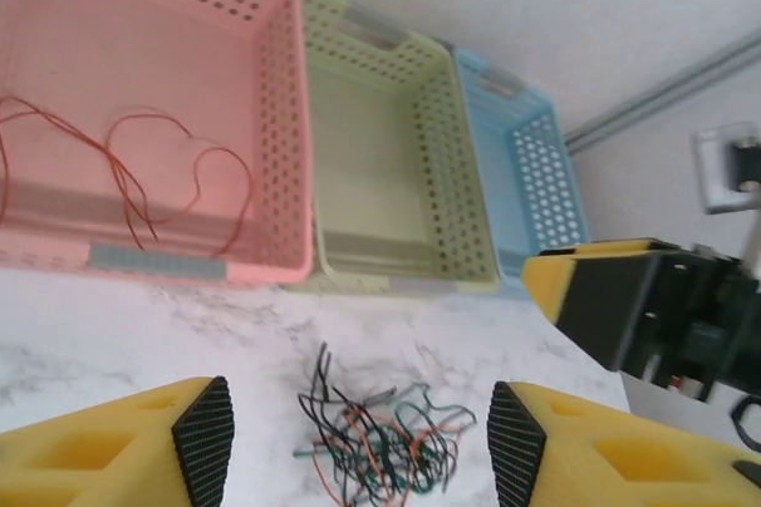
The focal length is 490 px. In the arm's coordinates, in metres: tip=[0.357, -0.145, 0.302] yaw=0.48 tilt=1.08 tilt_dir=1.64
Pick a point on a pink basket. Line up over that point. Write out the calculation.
Pink basket: at (101, 38)
Spot straight below the gripper: (88, 452)
Offset right in the picture ~ -0.064 m, ignoring height (the point only appears right of the landing spot because of the viewpoint)
Offset up in the picture ~ 0.312 m
Picture right, in the arm's axes = (cos(yaw), sin(yaw)) = (cos(0.48), sin(0.48)) = (0.887, 0.462)
Picture up, in the arm's axes = (-sin(yaw), cos(yaw)) = (-0.462, 0.887)
Move = offset right * picture right + offset up * picture up = -0.064 * (0.887, 0.462) + 0.312 * (-0.462, 0.887) = (-0.201, 0.247) m
Target = tip + move = (0.357, -0.145) + (-0.201, 0.247) = (0.156, 0.102) m
Distance to move = sqrt((-0.201)**2 + 0.247**2) = 0.318 m
Already lined up (within 0.02 m)? 0.318 >= 0.02, so no
